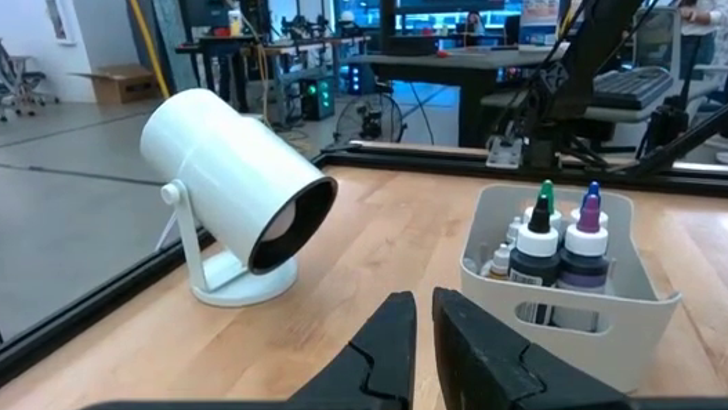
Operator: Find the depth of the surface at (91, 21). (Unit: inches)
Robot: The range from the camera to the surface at (91, 21) is 201.9 in.
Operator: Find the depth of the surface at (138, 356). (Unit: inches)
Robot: The range from the camera to the surface at (138, 356) is 14.2 in.
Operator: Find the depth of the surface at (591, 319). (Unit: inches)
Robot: The range from the camera to the surface at (591, 319) is 11.5 in.
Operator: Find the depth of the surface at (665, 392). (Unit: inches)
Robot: The range from the camera to the surface at (665, 392) is 11.9 in.
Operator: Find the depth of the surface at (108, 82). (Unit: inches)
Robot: The range from the camera to the surface at (108, 82) is 209.9 in.
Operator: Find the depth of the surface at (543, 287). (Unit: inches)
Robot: The range from the camera to the surface at (543, 287) is 11.1 in.
